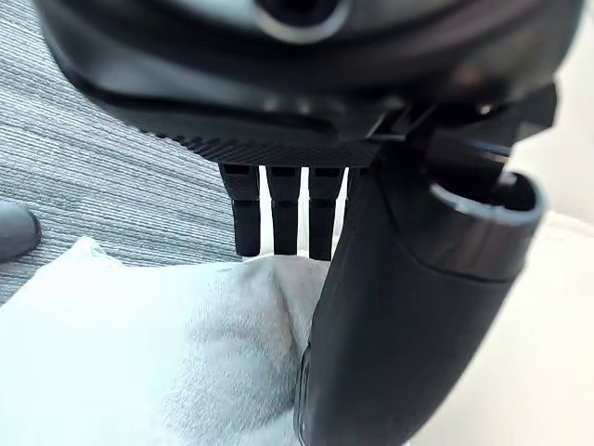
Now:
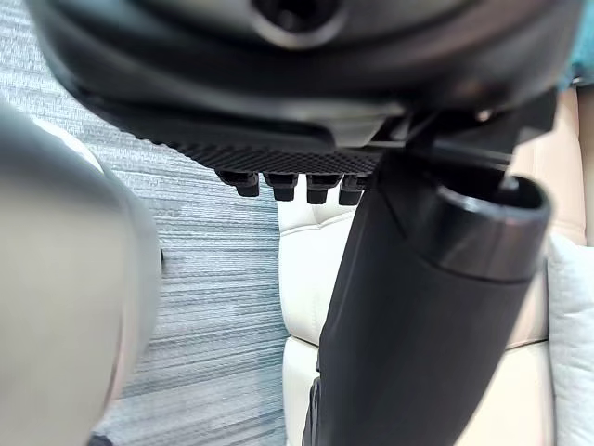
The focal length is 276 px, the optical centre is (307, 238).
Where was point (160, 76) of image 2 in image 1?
on the gripper
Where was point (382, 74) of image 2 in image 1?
on the gripper
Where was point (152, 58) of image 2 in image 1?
on the gripper
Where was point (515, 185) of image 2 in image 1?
on the gripper
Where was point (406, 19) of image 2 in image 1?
on the gripper
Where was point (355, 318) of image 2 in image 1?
on the gripper
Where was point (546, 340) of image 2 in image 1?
out of view
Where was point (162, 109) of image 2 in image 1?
on the gripper
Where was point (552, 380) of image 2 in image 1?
out of view
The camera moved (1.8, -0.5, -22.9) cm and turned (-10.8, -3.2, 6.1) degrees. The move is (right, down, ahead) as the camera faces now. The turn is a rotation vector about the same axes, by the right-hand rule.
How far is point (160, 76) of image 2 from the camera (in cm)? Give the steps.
Same point in image 1: it moves with the camera, so can't triangulate
Depth ~ 4.3 cm
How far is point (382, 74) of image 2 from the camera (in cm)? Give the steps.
Same point in image 1: it moves with the camera, so can't triangulate
Depth ~ 4.1 cm
